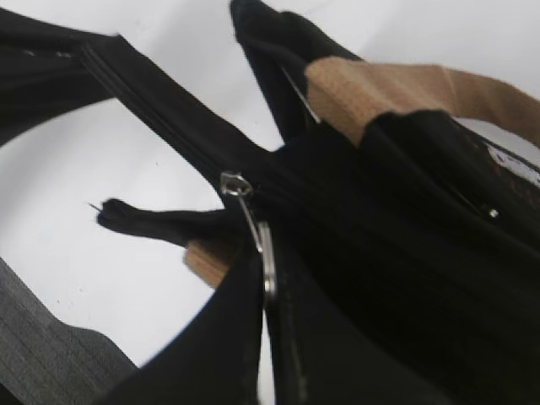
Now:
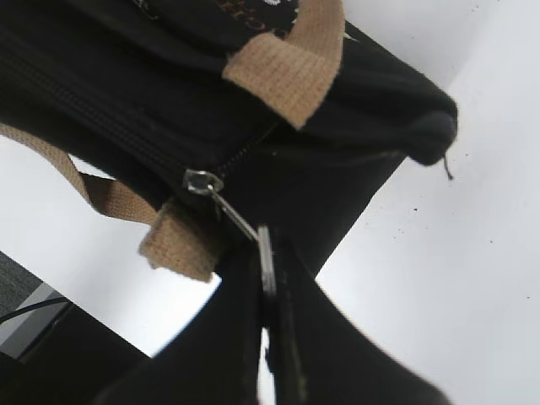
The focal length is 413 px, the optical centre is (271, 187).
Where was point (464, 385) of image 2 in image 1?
out of view
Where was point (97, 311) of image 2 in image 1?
out of view
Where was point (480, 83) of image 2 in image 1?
out of view
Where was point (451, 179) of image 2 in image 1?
out of view
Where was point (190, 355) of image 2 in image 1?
on the gripper
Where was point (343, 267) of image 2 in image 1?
out of view
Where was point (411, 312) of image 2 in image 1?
out of view
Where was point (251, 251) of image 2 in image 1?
on the gripper
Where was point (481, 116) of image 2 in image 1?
out of view
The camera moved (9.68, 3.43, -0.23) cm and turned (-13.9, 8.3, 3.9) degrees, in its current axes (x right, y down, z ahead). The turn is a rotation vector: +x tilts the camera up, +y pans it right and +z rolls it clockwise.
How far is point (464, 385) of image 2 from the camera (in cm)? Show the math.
In image 1: out of view, so can't triangulate
Depth ≈ 30.5 cm
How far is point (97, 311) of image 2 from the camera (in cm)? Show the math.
In image 1: out of view, so can't triangulate
Depth ≈ 34.7 cm
